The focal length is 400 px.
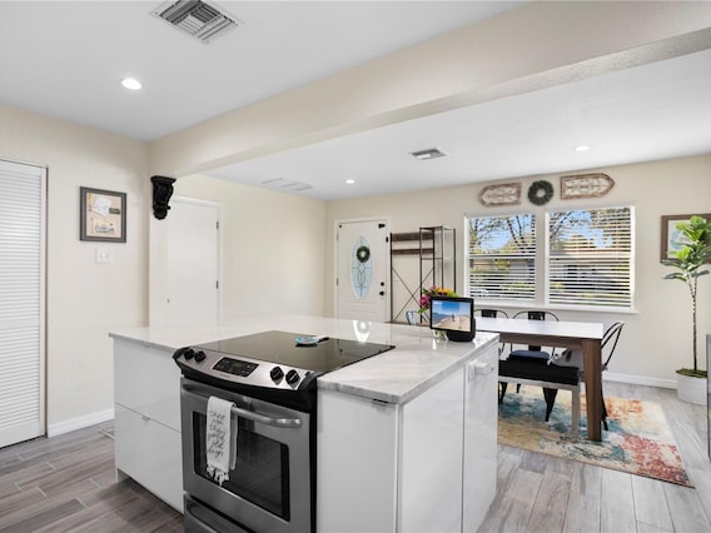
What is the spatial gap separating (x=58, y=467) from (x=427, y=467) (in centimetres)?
256

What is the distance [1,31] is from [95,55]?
39cm

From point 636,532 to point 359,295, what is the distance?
4.69m

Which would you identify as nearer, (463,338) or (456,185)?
(463,338)

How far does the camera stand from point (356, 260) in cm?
643

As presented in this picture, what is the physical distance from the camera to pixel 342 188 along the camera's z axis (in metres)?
5.59

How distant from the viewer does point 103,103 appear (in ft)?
9.11

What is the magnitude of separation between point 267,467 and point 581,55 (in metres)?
2.03

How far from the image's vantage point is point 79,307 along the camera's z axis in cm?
319

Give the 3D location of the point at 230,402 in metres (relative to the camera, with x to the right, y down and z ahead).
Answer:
(-0.49, 0.53, 1.54)

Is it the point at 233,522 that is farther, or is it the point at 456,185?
the point at 456,185

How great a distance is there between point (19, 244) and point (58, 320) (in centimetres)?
64

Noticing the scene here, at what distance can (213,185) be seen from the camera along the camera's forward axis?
477cm

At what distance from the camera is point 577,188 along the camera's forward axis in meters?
4.63

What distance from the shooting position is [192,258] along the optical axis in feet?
14.7

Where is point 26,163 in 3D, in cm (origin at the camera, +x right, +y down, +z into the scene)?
(-246, -77, 292)

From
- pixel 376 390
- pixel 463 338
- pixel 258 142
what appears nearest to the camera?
pixel 376 390

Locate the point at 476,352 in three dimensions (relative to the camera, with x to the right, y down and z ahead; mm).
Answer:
(546, 388, 1800)

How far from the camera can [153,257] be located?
367cm

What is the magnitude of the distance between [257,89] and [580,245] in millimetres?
4012

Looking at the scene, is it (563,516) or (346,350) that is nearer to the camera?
(346,350)

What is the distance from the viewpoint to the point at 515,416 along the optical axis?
3.45m

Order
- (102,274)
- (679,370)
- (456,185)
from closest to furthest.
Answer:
(102,274), (679,370), (456,185)
